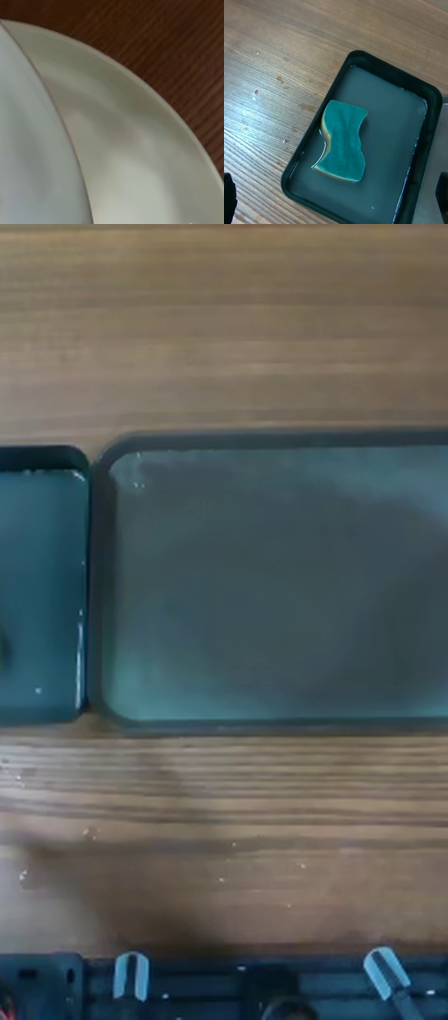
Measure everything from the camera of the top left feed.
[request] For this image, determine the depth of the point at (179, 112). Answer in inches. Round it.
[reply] That's 6 inches.
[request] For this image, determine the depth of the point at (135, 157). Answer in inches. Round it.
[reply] That's 6 inches.
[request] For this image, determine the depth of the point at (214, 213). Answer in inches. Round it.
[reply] That's 6 inches.
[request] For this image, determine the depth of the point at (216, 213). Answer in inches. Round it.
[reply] That's 6 inches.
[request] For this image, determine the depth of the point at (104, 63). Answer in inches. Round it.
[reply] That's 6 inches.
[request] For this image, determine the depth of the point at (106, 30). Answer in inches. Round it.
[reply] That's 6 inches.
